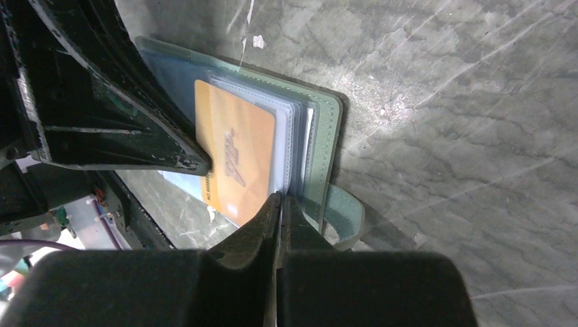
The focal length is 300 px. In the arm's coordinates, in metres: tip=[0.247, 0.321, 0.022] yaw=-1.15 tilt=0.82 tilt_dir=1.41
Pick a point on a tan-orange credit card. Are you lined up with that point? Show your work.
Tan-orange credit card: at (235, 125)
Going straight down, the gripper lands at: (297, 190)
Gap right in the image ≈ -0.031 m
Gap up in the image ≈ 0.033 m
Image right, in the arm's axes = (cos(yaw), sin(yaw)) = (cos(-1.15), sin(-1.15)) = (0.408, -0.913)
Image up, in the arm's axes = (-sin(yaw), cos(yaw)) = (0.913, 0.408)
Move = gap right × image right + gap up × image up = -0.031 × (0.408, -0.913) + 0.033 × (0.913, 0.408) = (0.017, 0.042) m
Goal = tip + move = (0.247, 0.321) + (0.017, 0.042) = (0.264, 0.363) m
Length of the move = √(0.017² + 0.042²) = 0.045 m
Lined up (within 0.02 m)? 0.045 ≥ 0.02, so no
